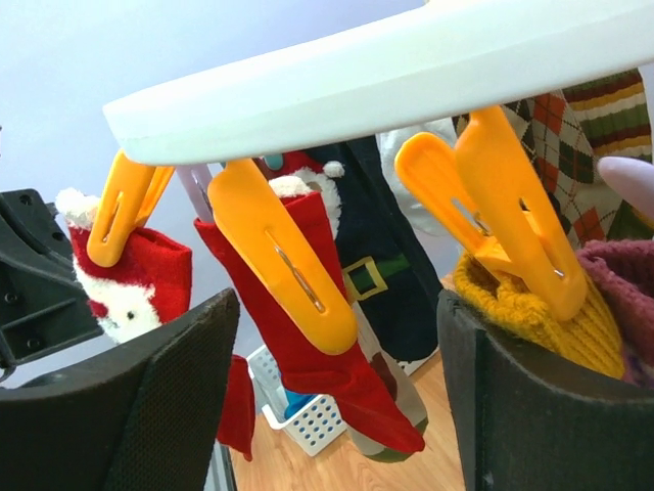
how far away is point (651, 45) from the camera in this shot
2.6 inches
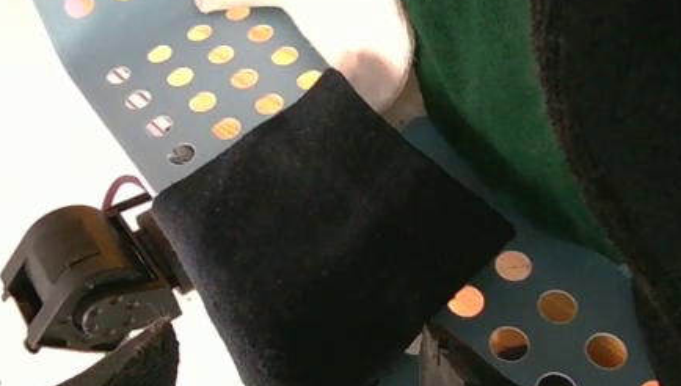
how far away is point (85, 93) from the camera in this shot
8.7 inches
